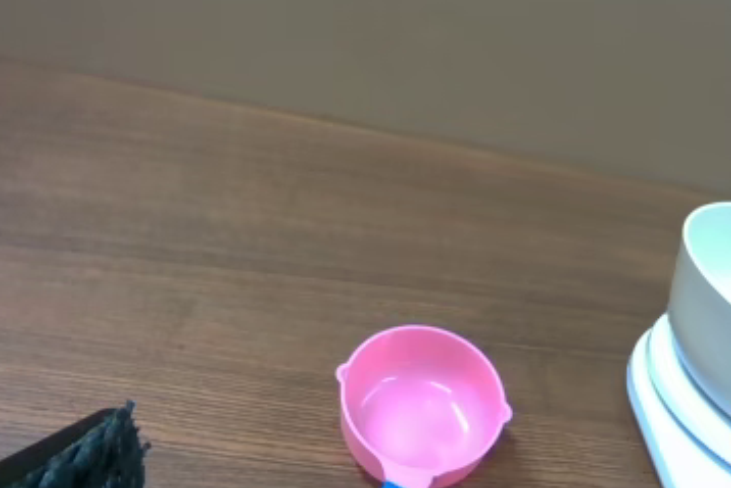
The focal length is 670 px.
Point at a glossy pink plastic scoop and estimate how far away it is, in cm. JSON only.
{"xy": [425, 407], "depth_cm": 32.0}
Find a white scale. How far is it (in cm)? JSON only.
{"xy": [697, 440], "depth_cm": 32.0}
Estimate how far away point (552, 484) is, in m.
0.312
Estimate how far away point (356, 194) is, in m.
0.505
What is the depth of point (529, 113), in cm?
62.3
